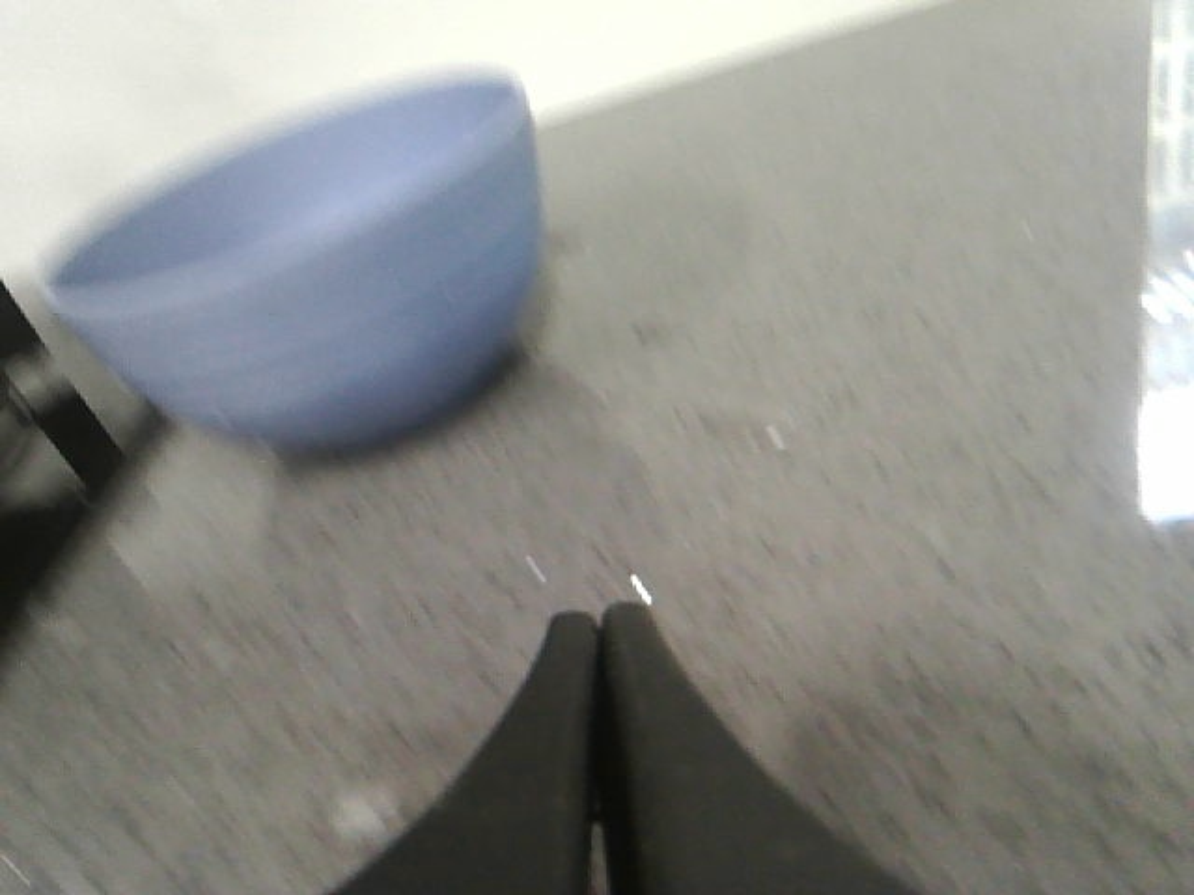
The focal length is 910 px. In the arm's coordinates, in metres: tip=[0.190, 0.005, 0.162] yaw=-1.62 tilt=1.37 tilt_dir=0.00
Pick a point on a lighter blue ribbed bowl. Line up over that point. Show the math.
Lighter blue ribbed bowl: pixel (319, 278)
Spot straight below the gripper: (700, 885)
Offset right in the picture ≈ -0.059 m
Offset up in the picture ≈ 0.117 m
Picture right, in the arm's axes = (cos(yaw), sin(yaw)) = (cos(-1.62), sin(-1.62)) = (-0.049, -0.999)
Picture up, in the arm's axes = (-sin(yaw), cos(yaw)) = (0.999, -0.049)
Move = offset right × picture right + offset up × picture up = -0.059 × (-0.049, -0.999) + 0.117 × (0.999, -0.049) = (0.120, 0.053) m
Target = tip + move = (0.190, 0.005) + (0.120, 0.053) = (0.310, 0.058) m
Length of the move = √(0.120² + 0.053²) = 0.131 m
Lined up to begin with (within 0.02 m)? 0.131 ≥ 0.02, so no
